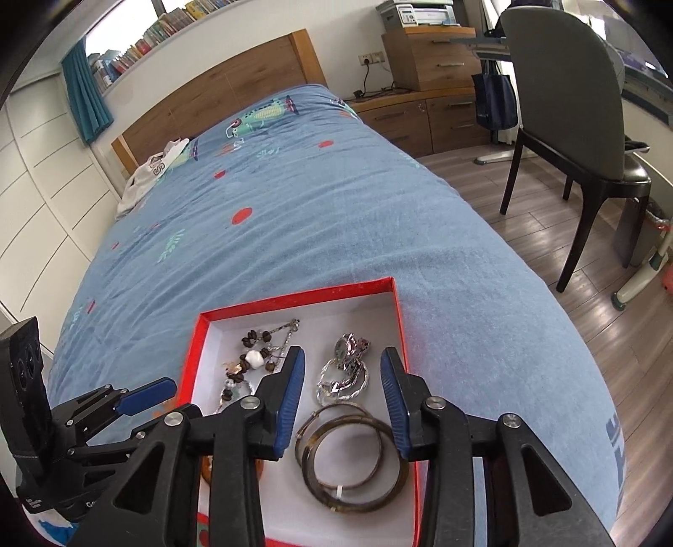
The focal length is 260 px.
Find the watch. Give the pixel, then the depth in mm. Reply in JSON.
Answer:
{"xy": [342, 347], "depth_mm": 203}

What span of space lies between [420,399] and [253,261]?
0.299 metres

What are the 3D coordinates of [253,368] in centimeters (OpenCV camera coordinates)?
(-8.5, 7.8, 23.0)

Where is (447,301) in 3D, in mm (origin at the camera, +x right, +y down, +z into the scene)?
(92, 13, 215)

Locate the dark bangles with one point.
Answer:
(362,507)

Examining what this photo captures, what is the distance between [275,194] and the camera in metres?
0.458

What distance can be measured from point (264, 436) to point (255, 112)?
140.9cm

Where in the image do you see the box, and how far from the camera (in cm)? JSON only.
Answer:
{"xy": [295, 297], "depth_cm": 22.1}

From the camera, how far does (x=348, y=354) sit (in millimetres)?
197

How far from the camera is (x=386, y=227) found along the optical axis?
0.980ft

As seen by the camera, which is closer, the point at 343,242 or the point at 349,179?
the point at 343,242

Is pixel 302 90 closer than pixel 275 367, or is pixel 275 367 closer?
pixel 275 367

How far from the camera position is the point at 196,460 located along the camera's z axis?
61 millimetres

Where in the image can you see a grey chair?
[568,84]

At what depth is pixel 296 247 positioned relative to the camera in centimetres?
31.9

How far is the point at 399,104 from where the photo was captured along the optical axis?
3.865ft

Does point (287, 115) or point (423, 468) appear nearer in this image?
point (423, 468)

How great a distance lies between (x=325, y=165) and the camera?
48.3 cm

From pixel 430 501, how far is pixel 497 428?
3.7 centimetres

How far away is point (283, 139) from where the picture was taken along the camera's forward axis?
0.739 m

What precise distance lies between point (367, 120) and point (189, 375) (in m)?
1.471
